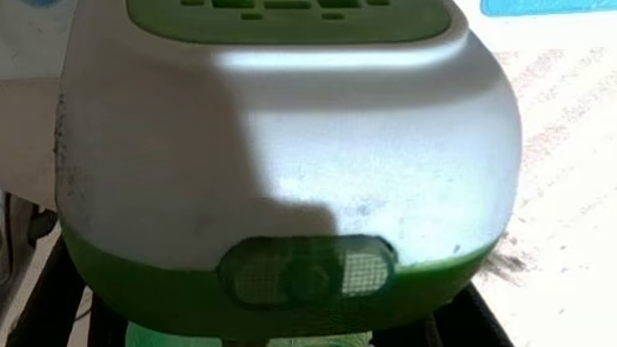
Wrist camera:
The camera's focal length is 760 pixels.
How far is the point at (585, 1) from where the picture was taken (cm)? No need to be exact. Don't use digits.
twenty centimetres
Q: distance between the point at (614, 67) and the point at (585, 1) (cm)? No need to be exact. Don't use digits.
two centimetres
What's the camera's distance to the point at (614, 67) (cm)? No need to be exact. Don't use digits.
twenty-two centimetres
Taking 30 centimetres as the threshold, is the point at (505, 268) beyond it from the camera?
no
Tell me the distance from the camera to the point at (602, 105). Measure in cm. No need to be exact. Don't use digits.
twenty-two centimetres
